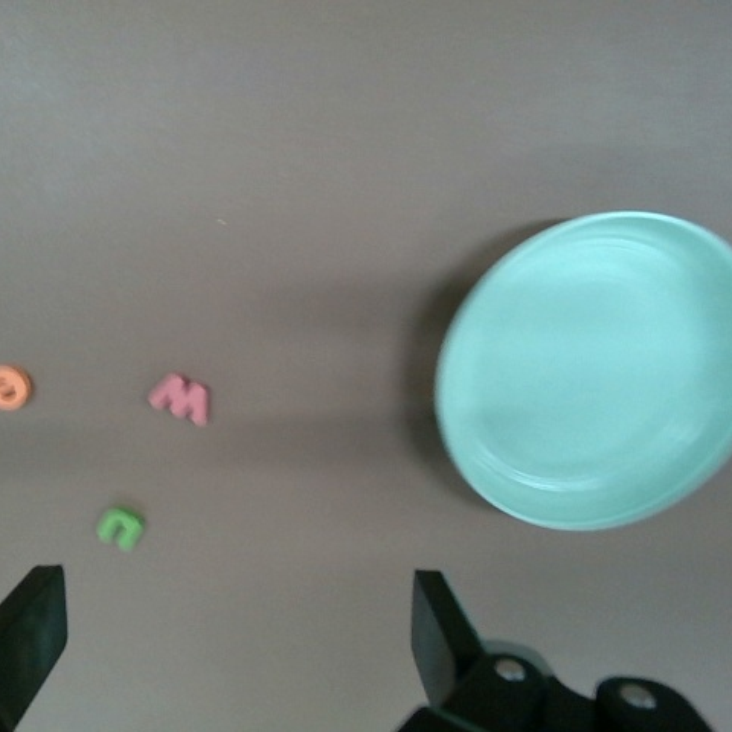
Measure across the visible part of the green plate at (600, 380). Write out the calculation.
Physical size ≈ 19.8 cm
Opposite edges: (600, 214), (600, 528)
Size in pixels = 528 − 214 = 314 px
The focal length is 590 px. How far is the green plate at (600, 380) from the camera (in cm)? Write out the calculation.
Distance = focal length × physical size / size in pixels = 590 × 19.8 / 314 = 37.2 cm
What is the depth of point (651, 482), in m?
0.383
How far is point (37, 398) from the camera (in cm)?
36.7
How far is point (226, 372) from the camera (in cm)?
36.7
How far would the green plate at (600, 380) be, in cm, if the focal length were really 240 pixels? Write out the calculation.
Distance = focal length × physical size / size in pixels = 240 × 19.8 / 314 = 15.1 cm
